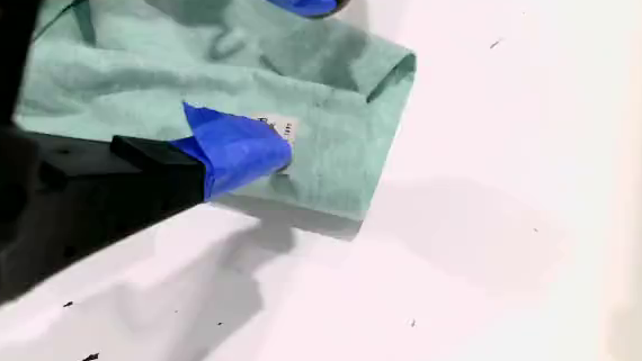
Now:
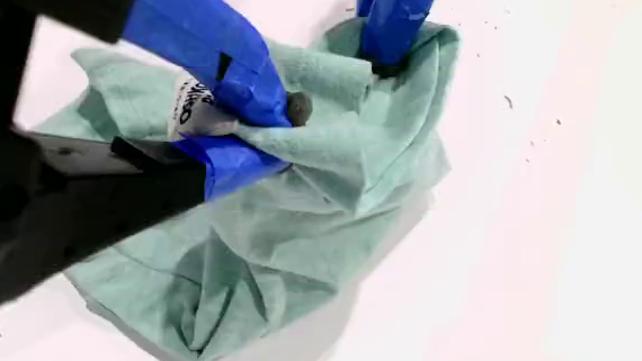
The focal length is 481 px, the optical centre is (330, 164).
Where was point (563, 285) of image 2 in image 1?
[399, 126]
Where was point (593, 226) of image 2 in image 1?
[439, 66]
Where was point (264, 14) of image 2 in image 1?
out of view
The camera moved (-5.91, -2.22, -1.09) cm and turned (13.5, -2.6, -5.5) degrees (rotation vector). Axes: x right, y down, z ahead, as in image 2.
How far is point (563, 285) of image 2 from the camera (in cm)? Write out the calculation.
Match in image 1: (399, 126)
Lens distortion: too large to triangulate
Estimated depth ≈ 19.9 cm
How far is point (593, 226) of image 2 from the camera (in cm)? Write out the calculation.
Match in image 1: (439, 66)
Lens distortion: too large to triangulate
Estimated depth ≈ 21.8 cm
